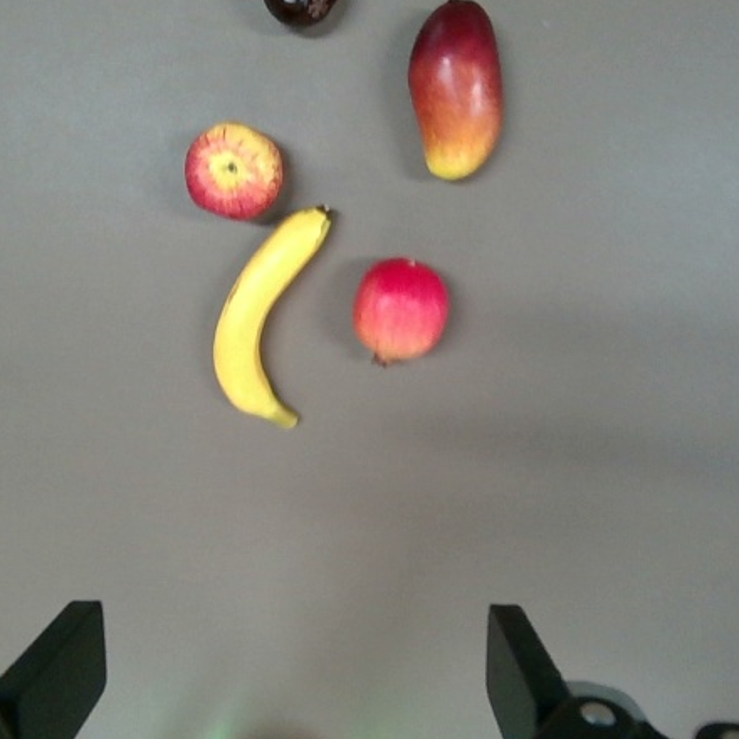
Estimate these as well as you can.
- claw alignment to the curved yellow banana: left: 3.2 centimetres and up: 14.0 centimetres
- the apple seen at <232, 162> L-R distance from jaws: left: 6.6 centimetres
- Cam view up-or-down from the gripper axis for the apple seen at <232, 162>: up
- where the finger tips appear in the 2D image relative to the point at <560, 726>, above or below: above
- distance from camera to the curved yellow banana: 52.0 centimetres
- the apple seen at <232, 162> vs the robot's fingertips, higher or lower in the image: higher
